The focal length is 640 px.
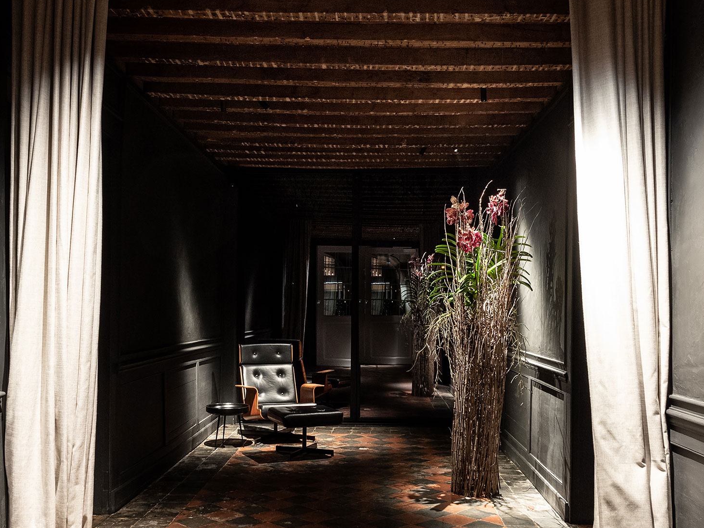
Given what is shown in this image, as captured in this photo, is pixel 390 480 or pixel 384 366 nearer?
pixel 390 480

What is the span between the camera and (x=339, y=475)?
17.4ft

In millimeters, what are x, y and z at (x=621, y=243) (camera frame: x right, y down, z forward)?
(1137, -79, 2765)

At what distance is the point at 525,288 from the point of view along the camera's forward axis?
587cm

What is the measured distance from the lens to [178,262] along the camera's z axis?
600 cm

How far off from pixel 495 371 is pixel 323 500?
157 centimetres

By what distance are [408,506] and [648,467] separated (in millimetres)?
2167

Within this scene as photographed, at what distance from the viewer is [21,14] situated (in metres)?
3.07

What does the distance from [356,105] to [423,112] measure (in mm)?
560

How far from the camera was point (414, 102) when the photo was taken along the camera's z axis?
521 cm

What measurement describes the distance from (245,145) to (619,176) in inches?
181

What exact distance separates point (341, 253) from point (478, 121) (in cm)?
756

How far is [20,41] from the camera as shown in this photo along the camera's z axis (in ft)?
10.0

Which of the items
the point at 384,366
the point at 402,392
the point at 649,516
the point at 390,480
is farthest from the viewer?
the point at 384,366

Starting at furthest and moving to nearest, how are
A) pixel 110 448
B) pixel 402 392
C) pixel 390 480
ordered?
pixel 402 392 → pixel 390 480 → pixel 110 448

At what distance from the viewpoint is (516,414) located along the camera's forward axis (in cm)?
600

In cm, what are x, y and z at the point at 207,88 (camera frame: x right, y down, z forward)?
(-110, -132, 494)

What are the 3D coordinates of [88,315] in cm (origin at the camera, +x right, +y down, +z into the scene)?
(-127, 25, 305)

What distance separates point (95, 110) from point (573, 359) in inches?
129

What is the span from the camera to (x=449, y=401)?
30.7ft

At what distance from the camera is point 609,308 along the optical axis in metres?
2.74

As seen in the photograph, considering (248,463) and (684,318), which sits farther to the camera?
(248,463)

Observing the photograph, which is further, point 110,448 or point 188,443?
point 188,443
